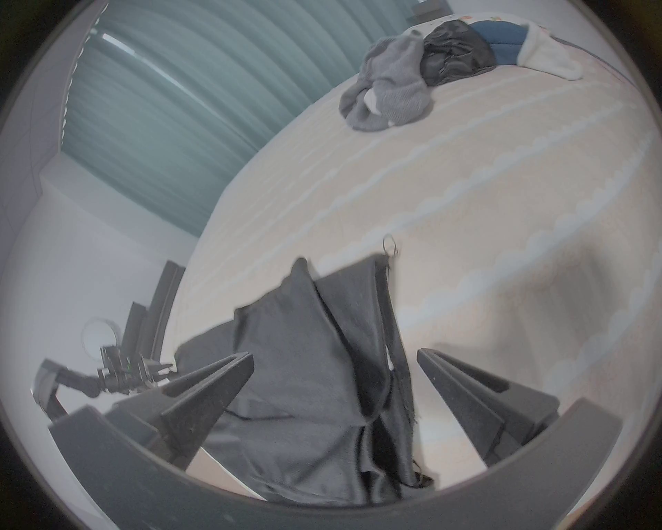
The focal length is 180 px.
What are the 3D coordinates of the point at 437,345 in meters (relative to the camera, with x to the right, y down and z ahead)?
(0.069, 0.052, 0.098)

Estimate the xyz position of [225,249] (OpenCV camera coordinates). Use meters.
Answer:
(-0.302, -0.043, 0.465)

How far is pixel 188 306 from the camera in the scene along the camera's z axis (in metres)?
0.53

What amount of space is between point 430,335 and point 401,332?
2.0 centimetres

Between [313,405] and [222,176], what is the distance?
2071mm

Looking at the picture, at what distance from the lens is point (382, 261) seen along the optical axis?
136 millimetres

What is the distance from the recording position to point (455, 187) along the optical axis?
13.0 centimetres

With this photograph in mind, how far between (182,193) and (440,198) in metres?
2.46

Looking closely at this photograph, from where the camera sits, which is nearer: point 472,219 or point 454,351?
point 454,351

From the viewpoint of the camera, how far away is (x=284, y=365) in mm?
155

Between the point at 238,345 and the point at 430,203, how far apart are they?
27.9 centimetres

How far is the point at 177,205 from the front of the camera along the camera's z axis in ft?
5.64

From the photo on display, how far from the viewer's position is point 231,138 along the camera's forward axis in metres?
1.24

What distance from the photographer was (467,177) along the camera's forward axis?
126 mm

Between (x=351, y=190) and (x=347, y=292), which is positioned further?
(x=351, y=190)

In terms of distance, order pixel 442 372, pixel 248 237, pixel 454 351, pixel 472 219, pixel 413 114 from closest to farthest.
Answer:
pixel 442 372 < pixel 454 351 < pixel 472 219 < pixel 413 114 < pixel 248 237

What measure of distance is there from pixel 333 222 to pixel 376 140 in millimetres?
154

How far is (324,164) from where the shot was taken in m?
0.29

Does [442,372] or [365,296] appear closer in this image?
[442,372]

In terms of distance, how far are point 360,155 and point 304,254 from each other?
169 mm

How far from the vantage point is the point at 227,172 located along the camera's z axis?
151.4 centimetres

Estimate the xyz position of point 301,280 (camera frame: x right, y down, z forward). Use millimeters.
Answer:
(-30, 15, 178)

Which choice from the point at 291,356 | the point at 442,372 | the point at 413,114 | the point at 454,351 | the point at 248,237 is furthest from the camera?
the point at 248,237
